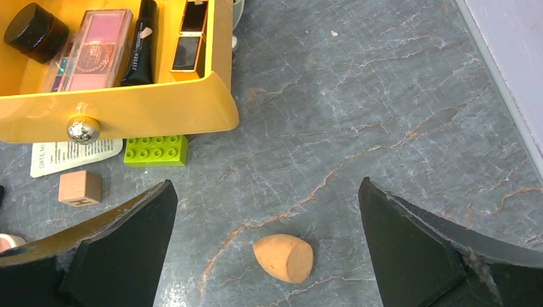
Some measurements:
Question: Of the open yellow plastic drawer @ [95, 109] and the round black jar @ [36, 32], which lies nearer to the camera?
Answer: open yellow plastic drawer

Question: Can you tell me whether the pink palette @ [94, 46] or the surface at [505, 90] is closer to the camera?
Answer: pink palette @ [94, 46]

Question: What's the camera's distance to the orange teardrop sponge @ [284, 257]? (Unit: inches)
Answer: 11.5

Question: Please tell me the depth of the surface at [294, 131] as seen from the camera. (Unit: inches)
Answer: 14.8

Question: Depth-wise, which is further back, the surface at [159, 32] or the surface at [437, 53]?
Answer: surface at [437, 53]

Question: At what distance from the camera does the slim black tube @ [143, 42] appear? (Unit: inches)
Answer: 11.8

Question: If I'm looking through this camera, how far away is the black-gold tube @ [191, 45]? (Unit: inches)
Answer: 11.3

